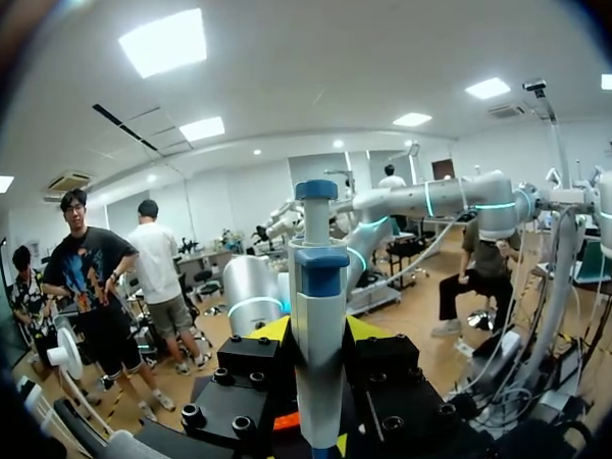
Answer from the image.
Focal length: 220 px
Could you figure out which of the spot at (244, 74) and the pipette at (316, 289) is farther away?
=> spot at (244, 74)
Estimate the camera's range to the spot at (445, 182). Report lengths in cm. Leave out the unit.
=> 51.1
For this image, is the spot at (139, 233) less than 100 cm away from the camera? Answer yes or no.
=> no
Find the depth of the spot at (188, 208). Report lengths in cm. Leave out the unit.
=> 466.6
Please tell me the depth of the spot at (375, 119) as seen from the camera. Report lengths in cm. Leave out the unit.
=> 355.9
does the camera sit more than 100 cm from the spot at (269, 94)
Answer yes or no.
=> yes
